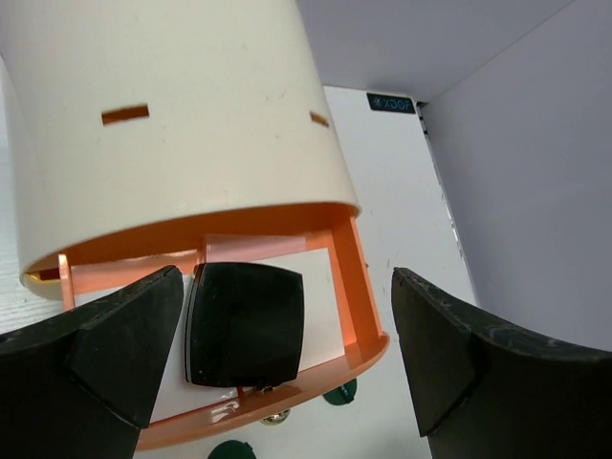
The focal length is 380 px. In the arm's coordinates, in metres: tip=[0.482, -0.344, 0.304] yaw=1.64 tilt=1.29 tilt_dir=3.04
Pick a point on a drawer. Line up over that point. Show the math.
Drawer: pixel (368, 306)
Spot straight below the gripper: (228, 300)
Offset right in the image: about 0.112 m
Offset up in the image: about 0.010 m
Image right, in the arm's axes = (cos(yaw), sin(yaw)) = (cos(1.64), sin(1.64)) = (-0.069, 0.998)
Image up, in the arm's axes = (-sin(yaw), cos(yaw)) = (-0.998, -0.069)
Move = offset right * image right + offset up * image up = 0.112 * (-0.069, 0.998) + 0.010 * (-0.998, -0.069) = (-0.018, 0.111) m
Goal = tip + move = (0.482, -0.344) + (-0.018, 0.111) = (0.464, -0.233) m
Distance to move = sqrt((-0.018)^2 + 0.111^2) = 0.112 m
Lined up before the move (within 0.02 m)? 0.112 >= 0.02, so no
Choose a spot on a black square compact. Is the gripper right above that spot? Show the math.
Black square compact: pixel (245, 325)
Spot straight below the gripper: (228, 300)
Offset right in the image: about 0.010 m
Offset up in the image: about -0.012 m
Image right, in the arm's axes = (cos(yaw), sin(yaw)) = (cos(1.64), sin(1.64)) = (-0.069, 0.998)
Image up, in the arm's axes = (-sin(yaw), cos(yaw)) = (-0.998, -0.069)
Move = offset right * image right + offset up * image up = 0.010 * (-0.069, 0.998) + (-0.012) * (-0.998, -0.069) = (0.011, 0.011) m
Goal = tip + move = (0.482, -0.344) + (0.011, 0.011) = (0.493, -0.333) m
Distance to move = sqrt(0.011^2 + 0.011^2) = 0.016 m
Lined up (within 0.02 m)? 0.016 < 0.02, so yes
